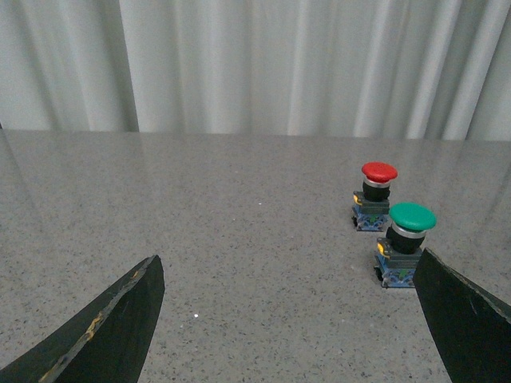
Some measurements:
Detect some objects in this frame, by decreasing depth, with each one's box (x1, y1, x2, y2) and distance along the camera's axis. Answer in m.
- red push button: [362, 162, 398, 184], 0.349 m
- green push button: [389, 202, 436, 231], 0.266 m

